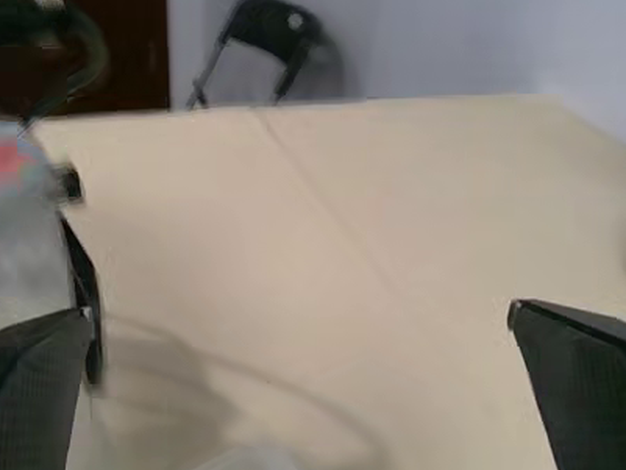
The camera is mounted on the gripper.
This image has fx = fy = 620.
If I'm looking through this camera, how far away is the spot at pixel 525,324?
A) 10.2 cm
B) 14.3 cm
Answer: A)
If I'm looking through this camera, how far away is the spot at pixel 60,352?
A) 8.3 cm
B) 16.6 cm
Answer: A)
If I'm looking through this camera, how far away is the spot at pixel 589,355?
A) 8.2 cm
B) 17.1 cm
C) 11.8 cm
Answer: A)
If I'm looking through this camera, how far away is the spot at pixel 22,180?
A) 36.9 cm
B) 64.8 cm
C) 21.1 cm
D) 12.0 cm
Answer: D)
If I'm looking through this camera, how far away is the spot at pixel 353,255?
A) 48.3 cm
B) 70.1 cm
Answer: A)
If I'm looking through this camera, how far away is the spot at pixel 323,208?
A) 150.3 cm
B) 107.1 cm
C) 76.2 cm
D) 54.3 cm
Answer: D)
